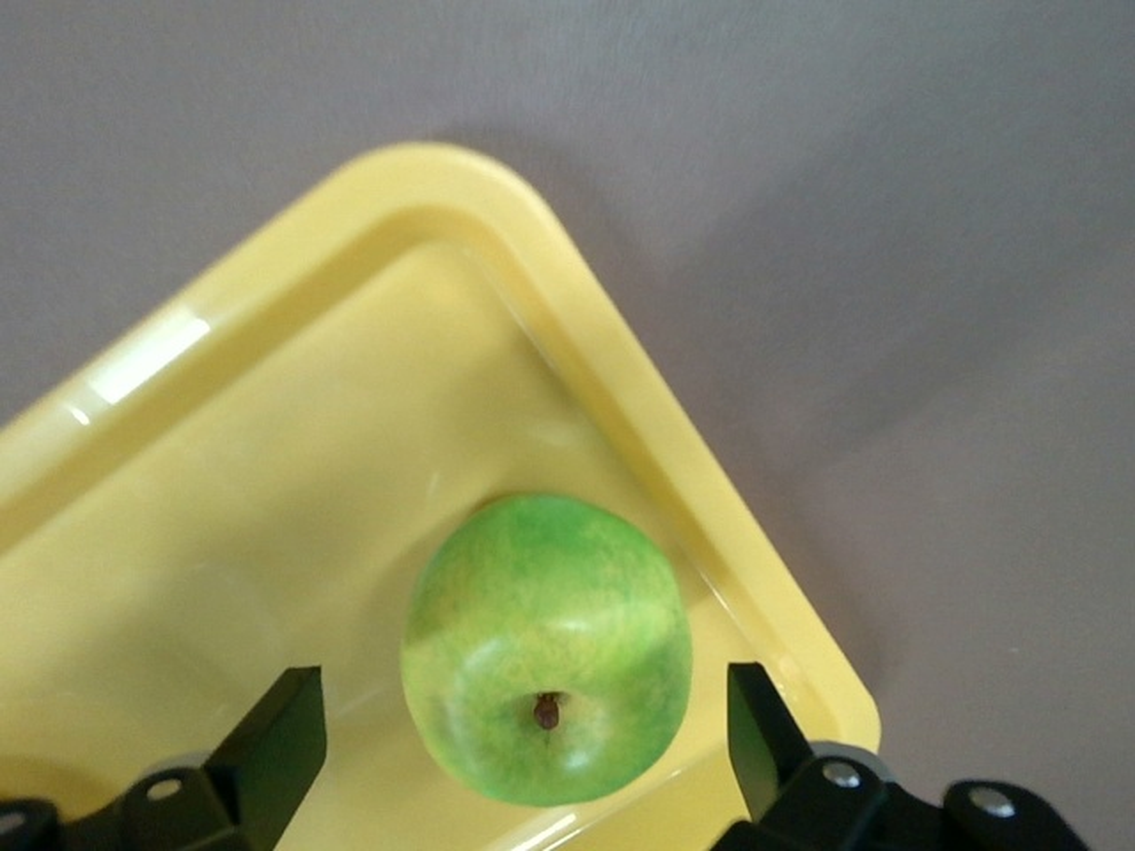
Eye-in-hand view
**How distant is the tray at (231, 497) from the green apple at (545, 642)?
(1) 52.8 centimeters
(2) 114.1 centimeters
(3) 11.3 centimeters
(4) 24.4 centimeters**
3

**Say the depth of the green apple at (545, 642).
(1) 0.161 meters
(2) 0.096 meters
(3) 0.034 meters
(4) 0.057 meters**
1

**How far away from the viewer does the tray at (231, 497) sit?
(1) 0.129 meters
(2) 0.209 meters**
2

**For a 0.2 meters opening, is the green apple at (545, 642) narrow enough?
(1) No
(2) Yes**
2

